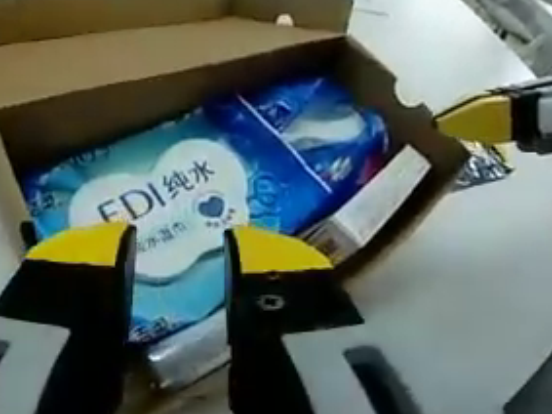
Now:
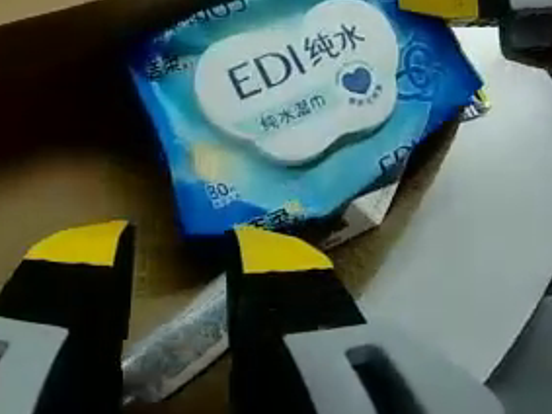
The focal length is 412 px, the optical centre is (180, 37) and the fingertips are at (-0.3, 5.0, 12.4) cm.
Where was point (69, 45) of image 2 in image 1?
[145, 106]
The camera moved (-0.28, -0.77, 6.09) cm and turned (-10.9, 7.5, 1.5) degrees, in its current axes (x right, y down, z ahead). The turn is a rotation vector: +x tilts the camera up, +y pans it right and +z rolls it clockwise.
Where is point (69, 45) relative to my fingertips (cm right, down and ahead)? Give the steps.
Match in image 1: (145, 106)
Lens distortion: too large to triangulate
Depth by eye ≈ 17.9 cm
Right of the camera ≈ -5.0 cm
Down from the camera ≈ 0.4 cm
From the fingertips = (right, down, depth) - fingertips = (-5.0, 0.4, 17.9) - (-0.3, 5.0, 12.4) = (-4.7, -4.6, 5.5) cm
Between the fingers? no
